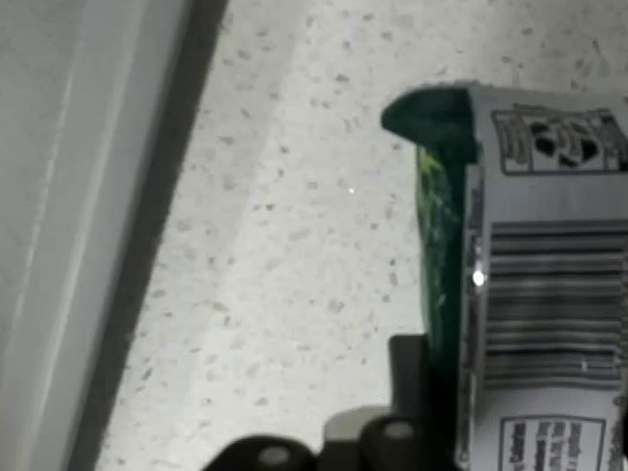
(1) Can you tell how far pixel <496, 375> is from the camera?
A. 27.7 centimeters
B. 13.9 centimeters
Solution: B.
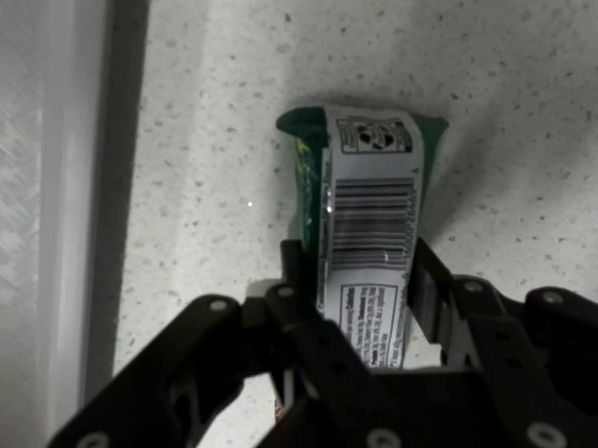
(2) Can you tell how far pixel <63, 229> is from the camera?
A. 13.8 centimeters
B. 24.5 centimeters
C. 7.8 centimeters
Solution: A.
